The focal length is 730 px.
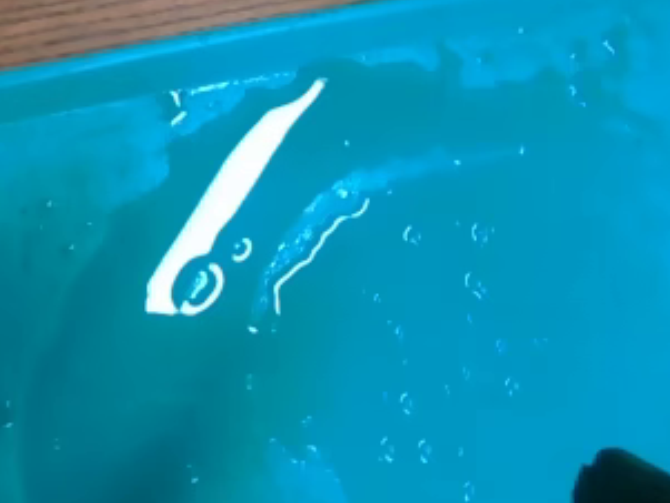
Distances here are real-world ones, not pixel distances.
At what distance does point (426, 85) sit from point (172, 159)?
103mm

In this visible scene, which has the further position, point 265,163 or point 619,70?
point 619,70

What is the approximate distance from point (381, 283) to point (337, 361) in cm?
3.4

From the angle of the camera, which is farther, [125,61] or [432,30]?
[432,30]

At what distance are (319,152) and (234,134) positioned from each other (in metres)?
0.03

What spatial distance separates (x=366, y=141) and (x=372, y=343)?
0.08 metres

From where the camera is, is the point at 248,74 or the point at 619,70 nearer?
the point at 248,74

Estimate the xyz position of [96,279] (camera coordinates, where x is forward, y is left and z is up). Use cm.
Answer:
(25.0, 8.5, -1.0)

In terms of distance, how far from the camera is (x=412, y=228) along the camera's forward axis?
11.18 inches

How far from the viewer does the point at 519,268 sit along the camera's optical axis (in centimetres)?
29.7

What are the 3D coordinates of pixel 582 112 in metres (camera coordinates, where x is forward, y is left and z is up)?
(0.305, -0.098, 0.056)

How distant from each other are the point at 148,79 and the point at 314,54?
6.3 centimetres

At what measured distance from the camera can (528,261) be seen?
0.30m

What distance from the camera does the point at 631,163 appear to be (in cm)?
31.1

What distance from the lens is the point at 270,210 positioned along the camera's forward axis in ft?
0.88

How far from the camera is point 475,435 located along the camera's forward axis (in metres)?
0.29

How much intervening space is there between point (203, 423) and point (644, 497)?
0.638 feet

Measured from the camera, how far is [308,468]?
272 mm

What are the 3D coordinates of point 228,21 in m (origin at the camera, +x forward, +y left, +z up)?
(0.266, 0.040, 0.087)

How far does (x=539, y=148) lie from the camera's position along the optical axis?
300mm

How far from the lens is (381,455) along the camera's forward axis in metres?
0.28
